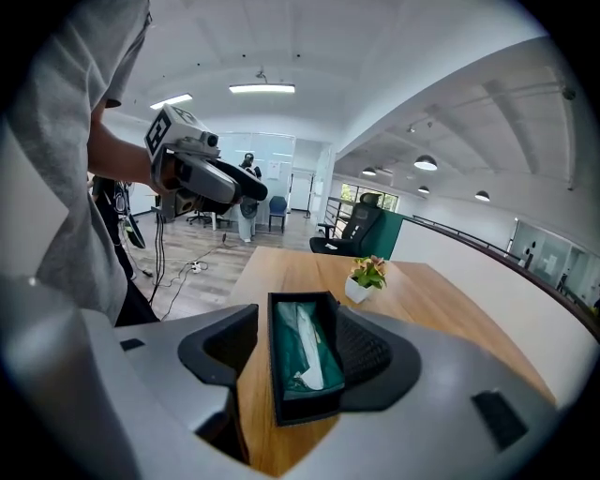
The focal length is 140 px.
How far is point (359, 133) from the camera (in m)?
1.992
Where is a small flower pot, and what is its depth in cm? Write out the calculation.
Pixel: (357, 293)
Opposite edges: (345, 286), (368, 296)
Size in pixels = sqrt((368 - 345)^2 + (296 - 286)^2) = 25 px
Physical size: about 6.9 cm
Distance from the camera = focal length * physical size / size in pixels = 140 * 6.9 / 25 = 38.6 cm
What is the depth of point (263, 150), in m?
3.216
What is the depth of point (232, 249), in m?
2.205
